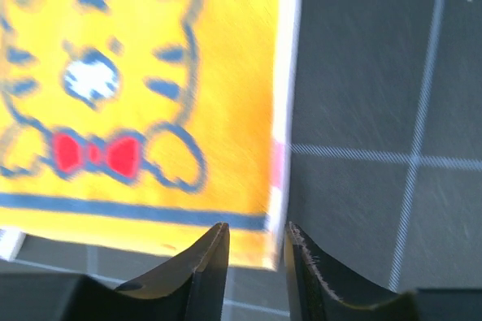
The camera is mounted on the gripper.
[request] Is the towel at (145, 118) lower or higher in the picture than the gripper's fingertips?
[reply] Higher.
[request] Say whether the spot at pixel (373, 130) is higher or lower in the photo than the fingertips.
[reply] Higher.
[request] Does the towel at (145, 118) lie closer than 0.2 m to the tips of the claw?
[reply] Yes.
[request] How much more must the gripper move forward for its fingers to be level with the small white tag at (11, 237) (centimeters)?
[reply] 5.0 cm.
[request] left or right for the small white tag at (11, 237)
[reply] Left.
